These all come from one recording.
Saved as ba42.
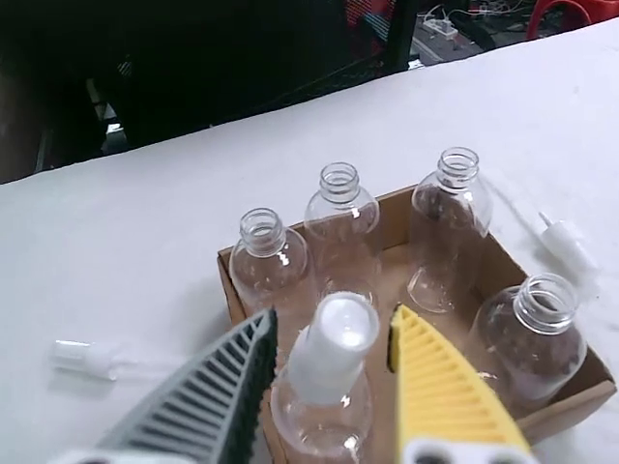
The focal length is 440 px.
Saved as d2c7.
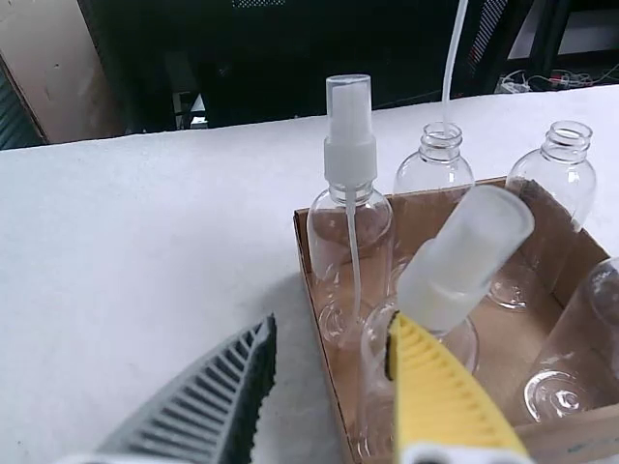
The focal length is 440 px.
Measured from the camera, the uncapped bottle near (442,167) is nine inches away.
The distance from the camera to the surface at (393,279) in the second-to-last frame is twelve inches.
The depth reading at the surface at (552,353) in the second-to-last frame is seven inches.
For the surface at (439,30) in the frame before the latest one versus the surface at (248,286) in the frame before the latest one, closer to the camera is the surface at (248,286) in the frame before the latest one.
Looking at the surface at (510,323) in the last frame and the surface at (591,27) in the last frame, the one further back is the surface at (591,27) in the last frame.
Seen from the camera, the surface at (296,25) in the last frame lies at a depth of twenty-two inches.
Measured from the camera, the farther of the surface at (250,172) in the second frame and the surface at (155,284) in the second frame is the surface at (250,172) in the second frame.
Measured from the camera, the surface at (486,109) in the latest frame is nineteen inches away.
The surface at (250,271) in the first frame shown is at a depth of eight inches.
